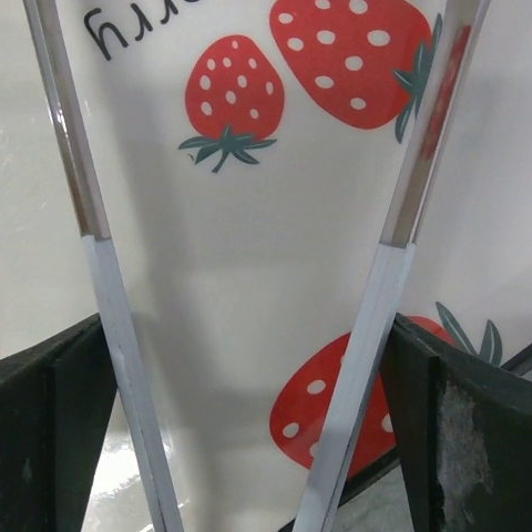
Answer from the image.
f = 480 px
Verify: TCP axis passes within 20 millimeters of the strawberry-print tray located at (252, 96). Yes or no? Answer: no
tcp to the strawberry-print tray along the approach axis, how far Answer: 62 millimeters
